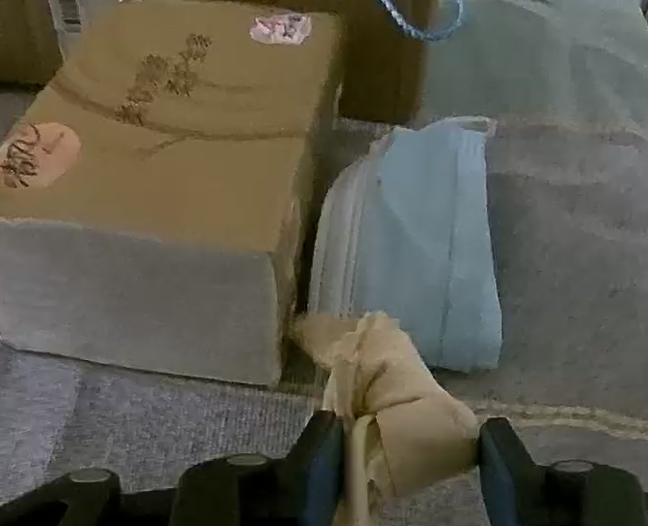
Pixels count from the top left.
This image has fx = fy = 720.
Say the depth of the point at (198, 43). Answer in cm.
24.2 cm.

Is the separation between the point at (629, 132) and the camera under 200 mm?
Nope.

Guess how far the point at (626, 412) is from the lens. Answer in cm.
20.8 cm.

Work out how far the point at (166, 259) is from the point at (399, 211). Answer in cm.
7.9 cm.

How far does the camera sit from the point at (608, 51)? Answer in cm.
36.4 cm.

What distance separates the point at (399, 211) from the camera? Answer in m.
0.226 m.

